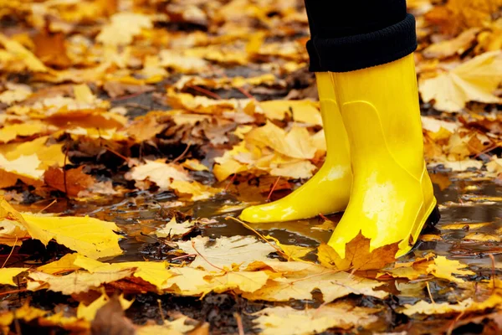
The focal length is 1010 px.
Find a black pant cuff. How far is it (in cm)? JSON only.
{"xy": [363, 48], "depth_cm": 129.5}
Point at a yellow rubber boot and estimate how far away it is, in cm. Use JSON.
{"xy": [383, 157], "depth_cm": 137.4}
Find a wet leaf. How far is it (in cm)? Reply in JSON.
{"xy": [225, 251], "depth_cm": 137.8}
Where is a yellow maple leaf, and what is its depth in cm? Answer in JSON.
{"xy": [312, 280], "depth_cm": 124.8}
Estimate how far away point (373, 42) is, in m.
1.292
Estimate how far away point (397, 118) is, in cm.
136.7
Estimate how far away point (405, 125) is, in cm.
137.6
